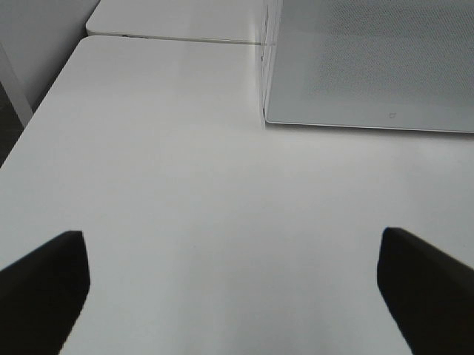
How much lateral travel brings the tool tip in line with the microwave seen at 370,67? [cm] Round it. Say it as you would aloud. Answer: right: seventeen centimetres
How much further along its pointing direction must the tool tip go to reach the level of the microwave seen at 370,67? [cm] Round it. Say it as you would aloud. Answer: thirty-five centimetres
